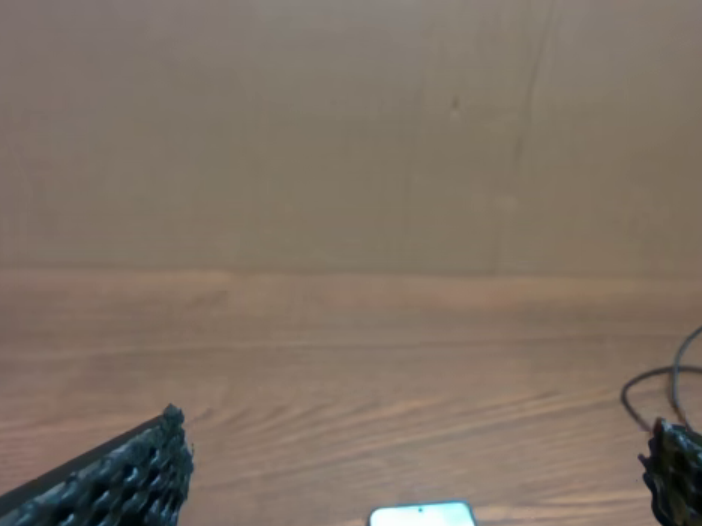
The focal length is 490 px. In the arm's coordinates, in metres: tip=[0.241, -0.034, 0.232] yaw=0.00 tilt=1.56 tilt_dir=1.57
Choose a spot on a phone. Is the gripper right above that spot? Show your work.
Phone: at (429, 516)
Going straight down, the gripper lands: below the picture
Error right in the picture ~ 0.044 m
Error up in the picture ~ 0.164 m
Picture right, in the arm's axes = (cos(yaw), sin(yaw)) = (cos(0.00), sin(0.00)) = (1.000, 0.000)
Picture up, in the arm's axes = (-sin(yaw), cos(yaw)) = (0.000, 1.000)
Move = error right * picture right + error up * picture up = 0.044 * (1.000, 0.000) + 0.164 * (0.000, 1.000) = (0.044, 0.164) m
Target = tip + move = (0.241, -0.034) + (0.044, 0.164) = (0.285, 0.130) m
Distance to move = sqrt(0.044**2 + 0.164**2) = 0.170 m
Lined up (within 0.02 m)? 0.170 >= 0.02, so no
